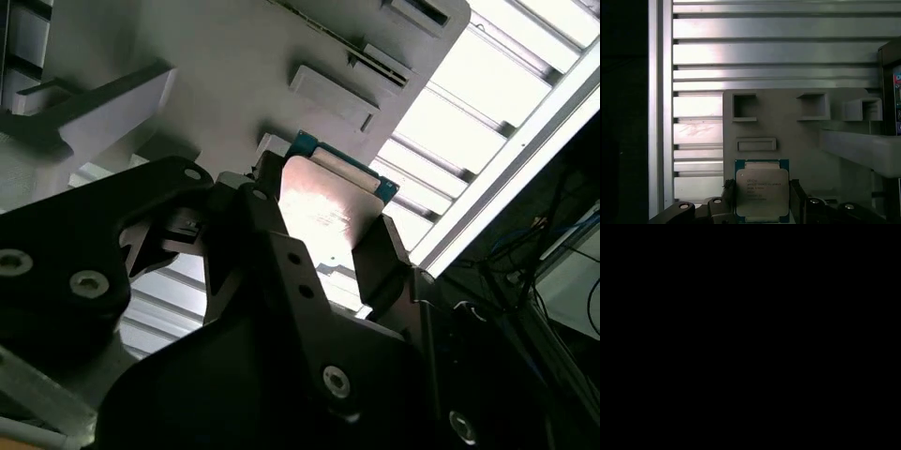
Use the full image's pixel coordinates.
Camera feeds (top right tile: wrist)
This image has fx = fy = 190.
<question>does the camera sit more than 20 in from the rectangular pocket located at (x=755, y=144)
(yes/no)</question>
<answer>No</answer>
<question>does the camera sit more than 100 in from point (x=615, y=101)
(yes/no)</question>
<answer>No</answer>
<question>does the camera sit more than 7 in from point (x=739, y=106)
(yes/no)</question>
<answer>Yes</answer>
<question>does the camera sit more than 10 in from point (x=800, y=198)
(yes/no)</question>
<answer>No</answer>
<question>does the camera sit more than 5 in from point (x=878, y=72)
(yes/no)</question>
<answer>Yes</answer>
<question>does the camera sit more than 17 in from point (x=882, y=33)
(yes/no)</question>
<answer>No</answer>
